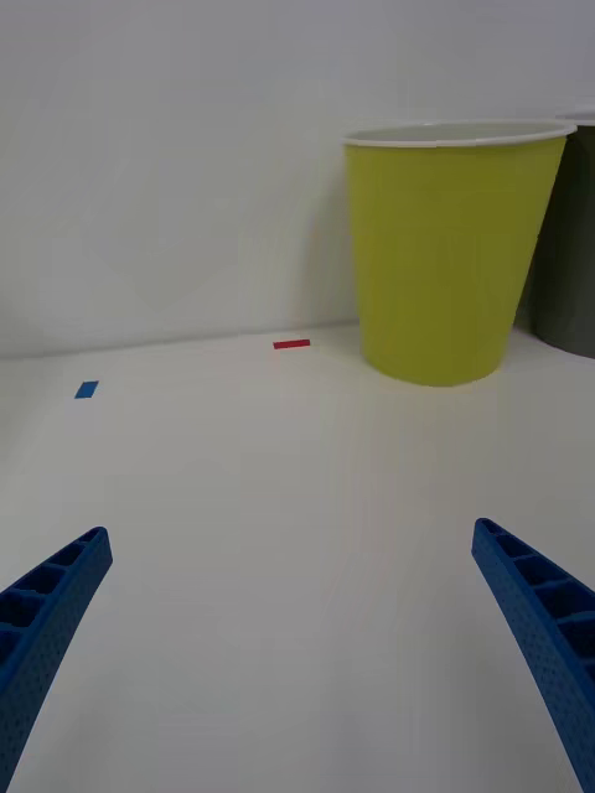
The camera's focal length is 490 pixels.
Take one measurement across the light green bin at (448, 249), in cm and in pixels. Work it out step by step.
Actual span: about 28.3 cm
Opposite edges: (459, 123), (468, 382)
Span in the image = sqrt((468 - 459)^2 + (382 - 123)^2) = 259 px
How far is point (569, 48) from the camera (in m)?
0.51
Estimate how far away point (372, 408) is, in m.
0.48
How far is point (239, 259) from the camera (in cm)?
59.4
